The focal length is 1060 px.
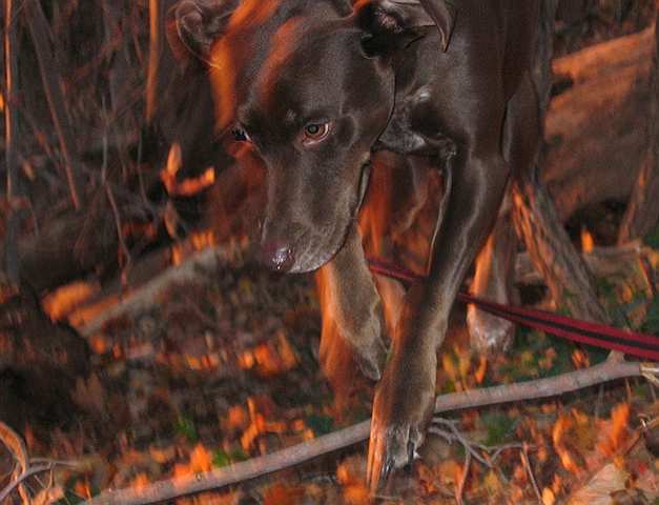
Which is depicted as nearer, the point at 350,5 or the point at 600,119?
the point at 350,5

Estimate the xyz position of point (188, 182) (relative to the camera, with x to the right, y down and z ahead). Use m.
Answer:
(-0.76, -0.38, 5.76)

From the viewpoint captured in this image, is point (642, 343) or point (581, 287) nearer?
point (642, 343)

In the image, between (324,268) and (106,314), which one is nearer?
(324,268)

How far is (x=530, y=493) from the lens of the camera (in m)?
3.56

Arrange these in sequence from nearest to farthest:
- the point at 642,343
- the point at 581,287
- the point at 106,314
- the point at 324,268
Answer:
the point at 642,343 → the point at 324,268 → the point at 581,287 → the point at 106,314

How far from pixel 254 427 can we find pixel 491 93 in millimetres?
1733

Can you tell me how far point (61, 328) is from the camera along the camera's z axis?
4.83 metres

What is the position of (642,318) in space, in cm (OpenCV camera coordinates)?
(132, 28, 448)

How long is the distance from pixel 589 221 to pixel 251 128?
3.19 m

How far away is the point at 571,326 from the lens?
286cm

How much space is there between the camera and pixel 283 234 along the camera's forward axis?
2.99 metres

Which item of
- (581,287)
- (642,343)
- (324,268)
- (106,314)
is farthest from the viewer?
(106,314)

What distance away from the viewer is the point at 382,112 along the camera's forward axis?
315 centimetres

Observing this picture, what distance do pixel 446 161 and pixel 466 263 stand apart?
0.37m

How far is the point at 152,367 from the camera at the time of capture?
16.4 feet

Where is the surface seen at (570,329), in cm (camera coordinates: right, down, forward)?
(65, 21, 288)

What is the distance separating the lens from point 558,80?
5.89 m

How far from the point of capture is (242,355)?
199 inches

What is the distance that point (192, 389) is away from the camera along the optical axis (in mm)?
4758

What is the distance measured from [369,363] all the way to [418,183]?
1.16 meters

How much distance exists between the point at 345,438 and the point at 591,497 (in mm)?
804

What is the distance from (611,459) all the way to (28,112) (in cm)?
375
